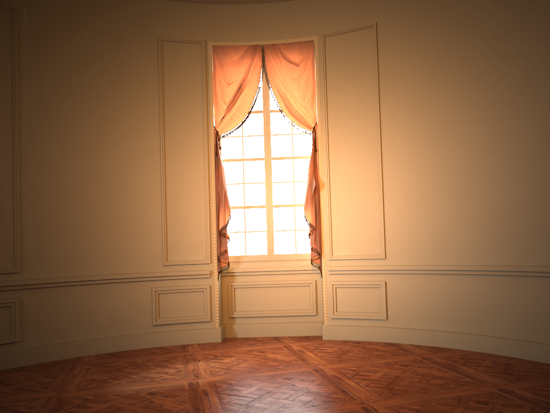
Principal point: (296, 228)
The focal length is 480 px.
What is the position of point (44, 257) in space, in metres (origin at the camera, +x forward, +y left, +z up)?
(5.15, 2.73, -0.31)

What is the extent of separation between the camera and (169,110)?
5887 mm

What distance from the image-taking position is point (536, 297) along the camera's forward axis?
4493 millimetres

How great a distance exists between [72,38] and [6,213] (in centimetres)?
211

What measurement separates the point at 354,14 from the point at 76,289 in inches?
181

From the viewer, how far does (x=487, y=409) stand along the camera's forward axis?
324 centimetres

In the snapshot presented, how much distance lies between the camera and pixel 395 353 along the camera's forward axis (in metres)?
4.97

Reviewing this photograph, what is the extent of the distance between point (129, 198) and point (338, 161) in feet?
8.37

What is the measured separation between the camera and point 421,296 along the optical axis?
17.6 ft

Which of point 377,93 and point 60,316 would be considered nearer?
point 60,316

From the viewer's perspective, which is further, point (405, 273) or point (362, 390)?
point (405, 273)

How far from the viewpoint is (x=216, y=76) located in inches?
238

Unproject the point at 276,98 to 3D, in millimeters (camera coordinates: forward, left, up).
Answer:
(6051, 256, 1648)

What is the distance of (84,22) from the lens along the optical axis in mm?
5518

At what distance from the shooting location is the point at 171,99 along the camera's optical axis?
232 inches

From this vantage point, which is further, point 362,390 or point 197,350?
point 197,350

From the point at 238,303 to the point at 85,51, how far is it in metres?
3.52

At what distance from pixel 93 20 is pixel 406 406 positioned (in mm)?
5326

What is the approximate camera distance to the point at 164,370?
4.56 meters

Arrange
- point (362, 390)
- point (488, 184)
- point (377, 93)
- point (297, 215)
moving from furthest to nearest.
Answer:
point (297, 215) > point (377, 93) > point (488, 184) > point (362, 390)

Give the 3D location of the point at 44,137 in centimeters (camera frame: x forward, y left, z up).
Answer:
(521, 276, 99)

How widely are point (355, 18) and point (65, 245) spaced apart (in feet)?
14.1

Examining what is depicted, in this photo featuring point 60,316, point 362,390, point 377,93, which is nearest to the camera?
point 362,390
